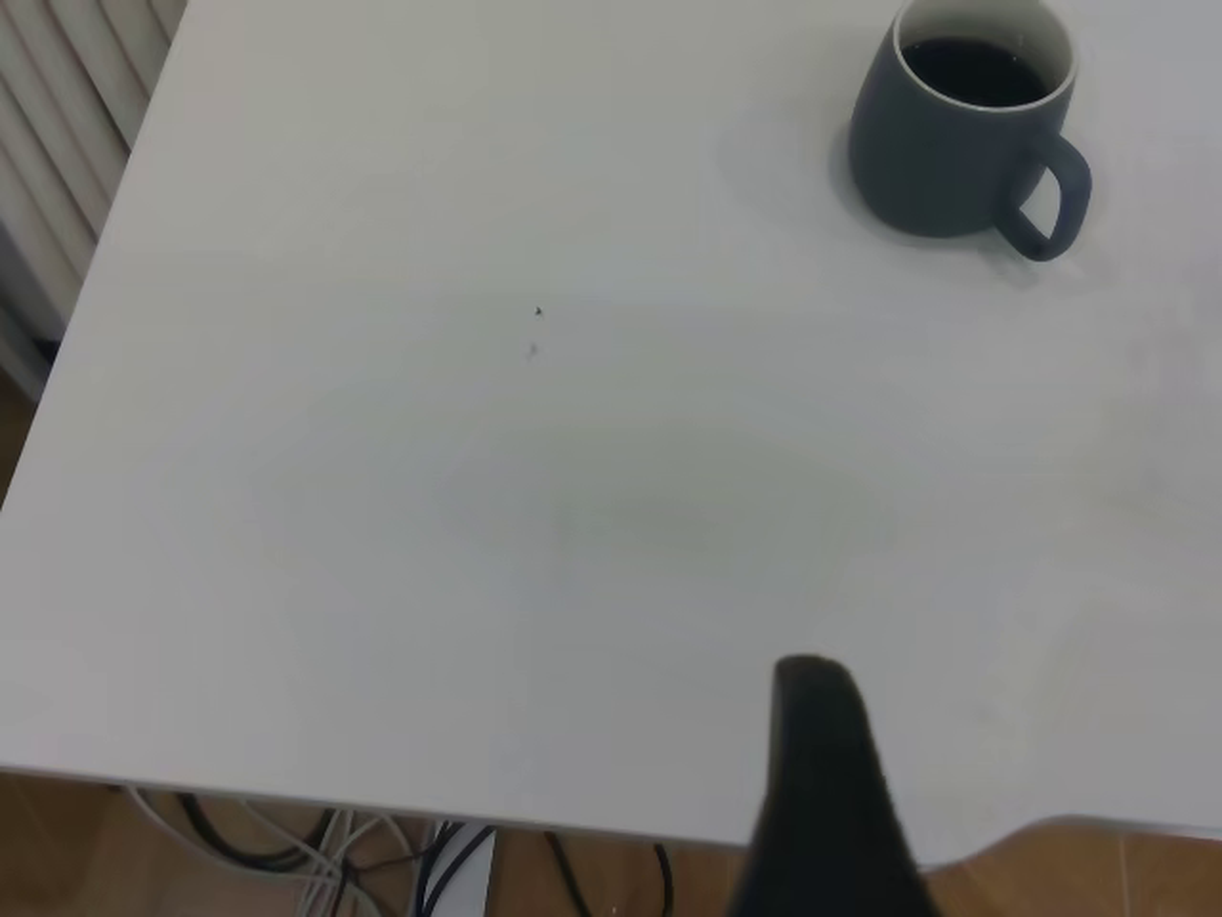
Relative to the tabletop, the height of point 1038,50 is 58 mm.
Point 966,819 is 0 mm above the tabletop.
